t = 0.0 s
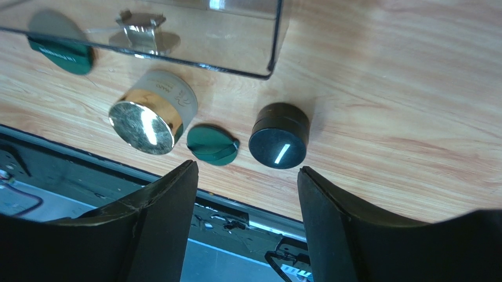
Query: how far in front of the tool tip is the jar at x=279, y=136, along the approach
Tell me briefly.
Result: It's 38 mm.
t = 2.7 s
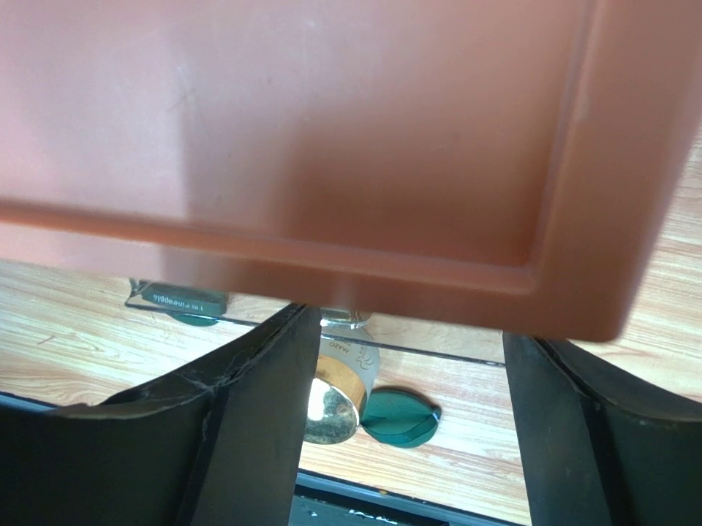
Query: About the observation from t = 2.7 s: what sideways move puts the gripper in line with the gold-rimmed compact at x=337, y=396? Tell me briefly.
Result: Around 38 mm to the left.
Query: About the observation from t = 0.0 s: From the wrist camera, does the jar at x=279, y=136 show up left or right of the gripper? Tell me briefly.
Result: That's right.
